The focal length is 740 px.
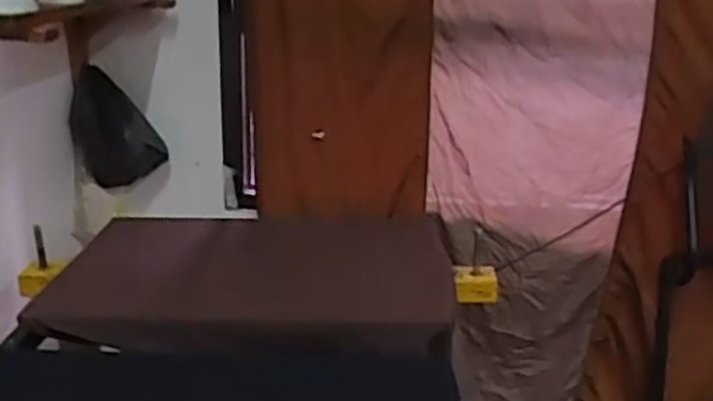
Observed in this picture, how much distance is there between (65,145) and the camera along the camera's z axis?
4.854 feet

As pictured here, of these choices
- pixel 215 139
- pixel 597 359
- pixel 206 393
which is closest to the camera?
pixel 206 393

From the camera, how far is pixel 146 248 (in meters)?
1.263

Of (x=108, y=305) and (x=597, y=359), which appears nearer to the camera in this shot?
(x=108, y=305)

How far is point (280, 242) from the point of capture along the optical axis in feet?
3.993

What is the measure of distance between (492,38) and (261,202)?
2.061 ft

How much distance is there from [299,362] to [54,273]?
0.486 m

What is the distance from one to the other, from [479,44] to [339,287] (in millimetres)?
633

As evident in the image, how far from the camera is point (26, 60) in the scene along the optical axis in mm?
1255

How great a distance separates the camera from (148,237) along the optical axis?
125.3cm

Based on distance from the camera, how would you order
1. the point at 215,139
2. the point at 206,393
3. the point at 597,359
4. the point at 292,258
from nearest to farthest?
the point at 206,393 → the point at 292,258 → the point at 215,139 → the point at 597,359

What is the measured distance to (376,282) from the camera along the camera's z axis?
1262mm

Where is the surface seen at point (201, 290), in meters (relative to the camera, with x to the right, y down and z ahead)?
(-0.268, 0.155, 1.281)

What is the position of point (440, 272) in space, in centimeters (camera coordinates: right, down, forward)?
(14.4, 12.4, 126.8)

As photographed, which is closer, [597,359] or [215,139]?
[215,139]

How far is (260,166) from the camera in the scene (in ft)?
5.321

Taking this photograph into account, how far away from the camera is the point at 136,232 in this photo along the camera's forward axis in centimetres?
125.9

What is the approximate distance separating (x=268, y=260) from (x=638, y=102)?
0.960 meters

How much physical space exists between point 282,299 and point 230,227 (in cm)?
16.3

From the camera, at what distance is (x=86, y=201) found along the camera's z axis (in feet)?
5.099

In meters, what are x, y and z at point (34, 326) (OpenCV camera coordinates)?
(-0.444, 0.174, 1.019)

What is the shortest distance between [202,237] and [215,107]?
36.1 cm

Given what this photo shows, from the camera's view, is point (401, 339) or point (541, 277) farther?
point (541, 277)
